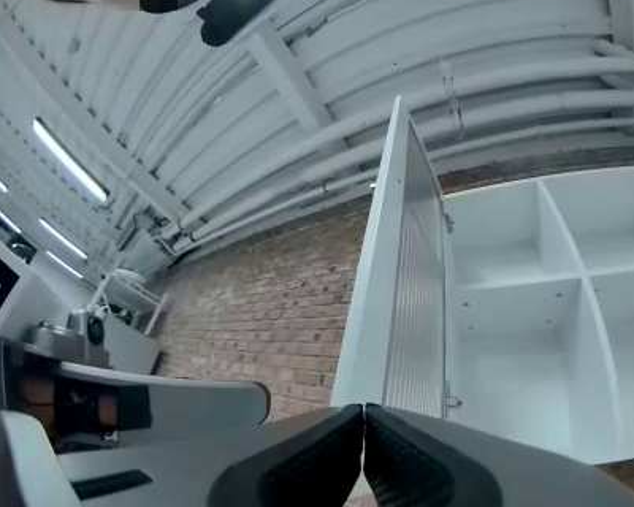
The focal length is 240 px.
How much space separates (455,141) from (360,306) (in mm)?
1261

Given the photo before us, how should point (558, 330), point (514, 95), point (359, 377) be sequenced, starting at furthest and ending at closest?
point (514, 95), point (558, 330), point (359, 377)

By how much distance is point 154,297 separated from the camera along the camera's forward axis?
7.486 ft

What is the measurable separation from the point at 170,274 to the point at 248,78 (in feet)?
8.17

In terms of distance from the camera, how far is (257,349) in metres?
1.14

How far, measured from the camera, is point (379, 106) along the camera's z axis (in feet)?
3.44

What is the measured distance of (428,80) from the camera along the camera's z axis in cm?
116.4

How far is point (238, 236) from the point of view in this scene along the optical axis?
89.38 inches

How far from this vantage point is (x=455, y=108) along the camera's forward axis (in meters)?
0.94

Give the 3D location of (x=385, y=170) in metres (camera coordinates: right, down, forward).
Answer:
(0.081, -0.103, 0.280)

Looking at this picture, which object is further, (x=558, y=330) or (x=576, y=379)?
(x=558, y=330)

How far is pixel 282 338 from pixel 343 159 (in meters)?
0.99

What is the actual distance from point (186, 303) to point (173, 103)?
163.6cm

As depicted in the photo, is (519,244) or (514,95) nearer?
(519,244)

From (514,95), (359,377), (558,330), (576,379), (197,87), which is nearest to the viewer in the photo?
(359,377)

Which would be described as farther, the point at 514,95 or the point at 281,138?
the point at 281,138

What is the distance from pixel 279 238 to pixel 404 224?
1521mm

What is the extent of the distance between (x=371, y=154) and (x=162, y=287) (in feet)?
9.64

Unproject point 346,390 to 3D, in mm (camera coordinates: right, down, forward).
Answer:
(15, 82, 129)

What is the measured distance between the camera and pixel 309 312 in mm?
1084

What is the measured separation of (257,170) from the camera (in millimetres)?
1532

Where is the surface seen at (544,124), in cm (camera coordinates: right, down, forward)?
(105.8, -68.8, 79.2)

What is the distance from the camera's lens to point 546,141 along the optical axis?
0.87m
